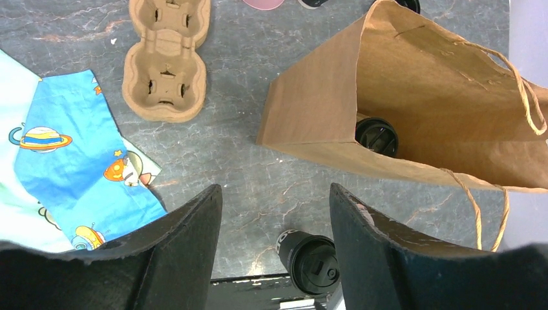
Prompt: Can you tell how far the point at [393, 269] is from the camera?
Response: 68mm

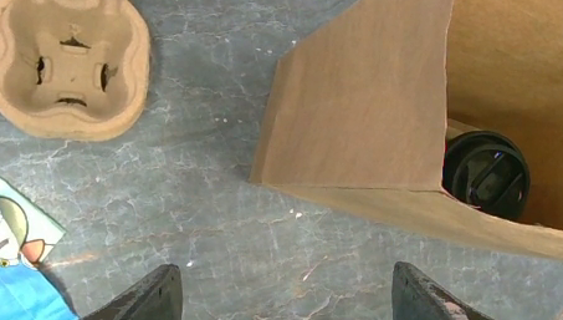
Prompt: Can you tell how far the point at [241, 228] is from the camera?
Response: 491mm

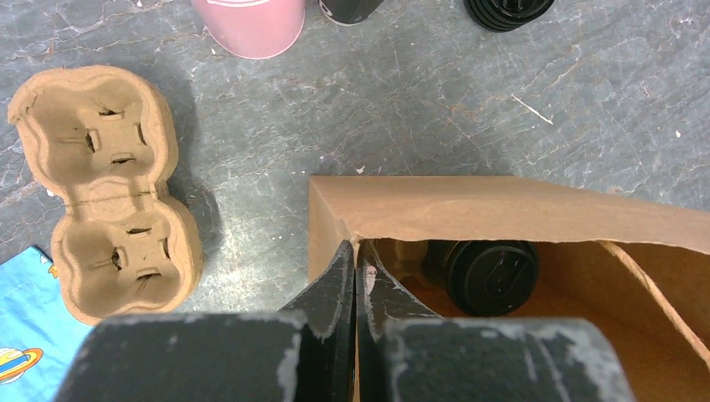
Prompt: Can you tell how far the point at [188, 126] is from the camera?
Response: 377mm

